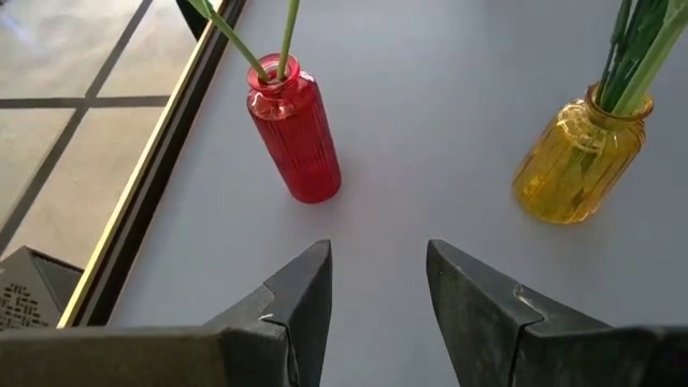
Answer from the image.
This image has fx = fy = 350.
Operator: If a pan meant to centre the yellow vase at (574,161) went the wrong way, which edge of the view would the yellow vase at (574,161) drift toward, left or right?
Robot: right
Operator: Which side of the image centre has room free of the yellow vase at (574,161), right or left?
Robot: left
